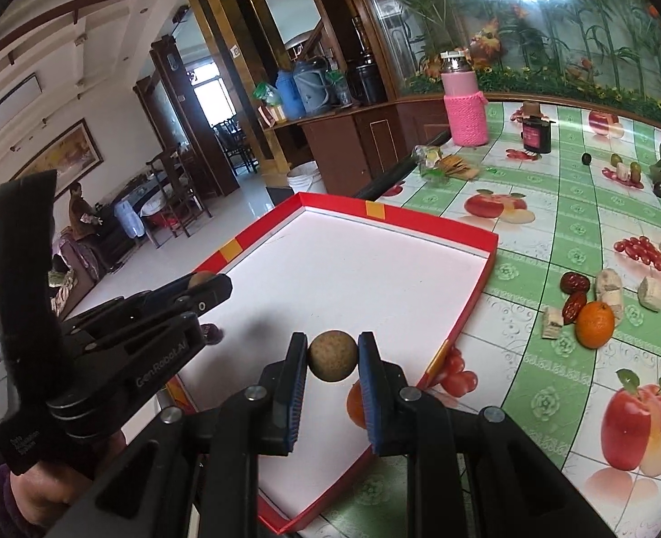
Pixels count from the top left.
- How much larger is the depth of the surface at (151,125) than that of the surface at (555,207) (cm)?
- about 336.9 centimetres
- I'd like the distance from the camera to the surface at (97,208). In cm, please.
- about 315.3 centimetres
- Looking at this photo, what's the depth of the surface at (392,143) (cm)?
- about 141.6 centimetres
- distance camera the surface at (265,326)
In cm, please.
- about 23.5 centimetres
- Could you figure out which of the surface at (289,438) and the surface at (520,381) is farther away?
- the surface at (520,381)
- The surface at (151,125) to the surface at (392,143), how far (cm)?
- about 446.6 centimetres
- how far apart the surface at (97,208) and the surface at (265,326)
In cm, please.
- about 474.8 centimetres
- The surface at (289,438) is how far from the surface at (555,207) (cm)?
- about 34.9 centimetres
